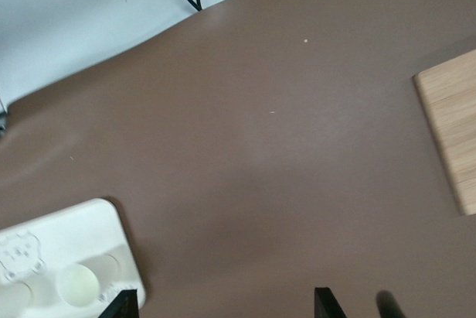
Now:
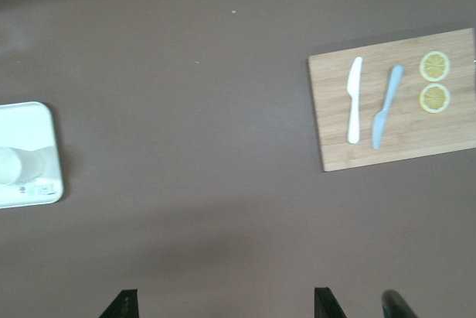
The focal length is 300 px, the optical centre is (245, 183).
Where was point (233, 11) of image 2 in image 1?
[305, 40]
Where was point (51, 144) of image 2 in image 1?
[122, 241]
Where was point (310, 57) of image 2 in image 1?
[419, 74]
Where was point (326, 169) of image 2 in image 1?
[468, 212]
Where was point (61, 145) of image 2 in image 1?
[133, 241]
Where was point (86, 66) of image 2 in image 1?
[144, 145]
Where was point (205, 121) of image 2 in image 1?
[295, 181]
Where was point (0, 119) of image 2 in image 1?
[64, 224]
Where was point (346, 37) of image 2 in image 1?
[463, 35]
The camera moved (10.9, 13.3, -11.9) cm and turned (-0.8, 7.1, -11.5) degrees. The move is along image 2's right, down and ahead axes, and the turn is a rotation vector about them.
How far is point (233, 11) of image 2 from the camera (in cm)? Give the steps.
Match in image 1: (305, 40)
Lens distortion: small
Without the rotation = (305, 40) rotated by (0.8, -7.1, 11.5) degrees = (295, 49)
Disparity in x = 295 - 233 = 62 px
Pixels from centre = 295 - 245 = 50 px
Depth = (focal length * move right - pixels from centre * move ahead) / disparity = (300 * 10.9 - 50 * (-11.9)) / 62 = (3270 - (-595)) / 62 = 3865 / 62 = 62.3 cm
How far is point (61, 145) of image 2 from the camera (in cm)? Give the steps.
Match in image 1: (133, 241)
Lens distortion: small
Without the rotation = (133, 241) rotated by (0.8, -7.1, 11.5) degrees = (79, 211)
Disparity in y = 211 - 145 = 66 px
Pixels from centre = 211 - 183 = 28 px
Depth = (focal length * move down - pixels from centre * move ahead) / disparity = (300 * 13.3 - 28 * (-11.9)) / 66 = (3990 - (-333.2)) / 66 = 4323.2 / 66 = 65.5 cm
